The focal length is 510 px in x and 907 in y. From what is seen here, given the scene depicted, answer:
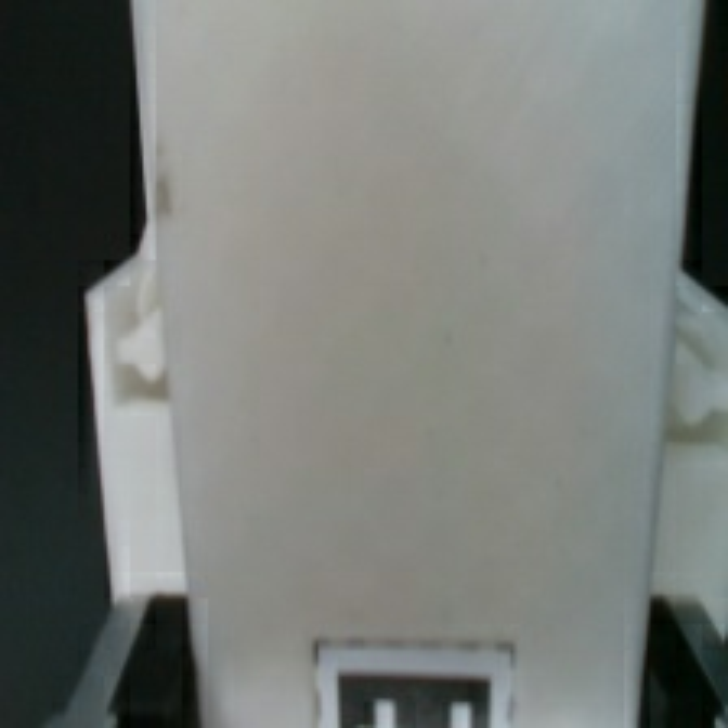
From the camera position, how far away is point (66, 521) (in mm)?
262

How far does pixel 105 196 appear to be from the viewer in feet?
0.752

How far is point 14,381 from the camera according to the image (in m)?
0.251

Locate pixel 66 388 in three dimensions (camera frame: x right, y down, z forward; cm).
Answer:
(-14.6, 0.8, 24.8)

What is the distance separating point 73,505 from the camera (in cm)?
26.0

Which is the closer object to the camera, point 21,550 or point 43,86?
point 43,86

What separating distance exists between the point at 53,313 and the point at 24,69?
0.062 m

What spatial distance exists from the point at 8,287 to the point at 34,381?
0.090 feet

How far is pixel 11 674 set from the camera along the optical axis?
285mm

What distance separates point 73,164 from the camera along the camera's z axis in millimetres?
229

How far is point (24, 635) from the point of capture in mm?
279

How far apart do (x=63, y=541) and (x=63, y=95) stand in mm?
127

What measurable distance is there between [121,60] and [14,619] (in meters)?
0.184

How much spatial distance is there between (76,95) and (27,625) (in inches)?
6.54

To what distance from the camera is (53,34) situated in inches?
8.61

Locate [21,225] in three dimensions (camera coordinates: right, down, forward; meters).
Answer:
(-0.160, -0.034, 0.236)

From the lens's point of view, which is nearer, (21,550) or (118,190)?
(118,190)

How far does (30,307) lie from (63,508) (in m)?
0.060

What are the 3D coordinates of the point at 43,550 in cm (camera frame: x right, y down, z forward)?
(-16.9, 5.6, 26.8)

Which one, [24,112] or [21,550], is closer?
[24,112]

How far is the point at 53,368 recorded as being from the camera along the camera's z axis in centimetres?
24.7
